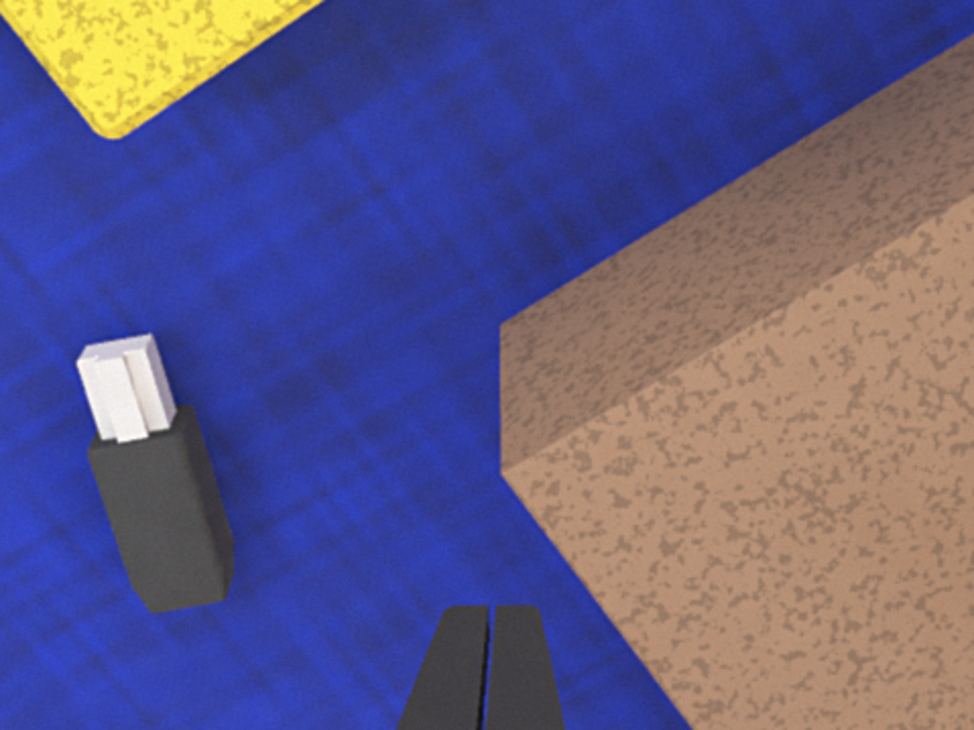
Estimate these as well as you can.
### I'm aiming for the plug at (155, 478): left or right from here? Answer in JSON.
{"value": "left"}

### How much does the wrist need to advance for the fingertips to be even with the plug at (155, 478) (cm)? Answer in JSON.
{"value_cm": 9.6}

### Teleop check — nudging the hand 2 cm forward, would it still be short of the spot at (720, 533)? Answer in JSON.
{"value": true}

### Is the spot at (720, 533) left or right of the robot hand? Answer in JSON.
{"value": "right"}

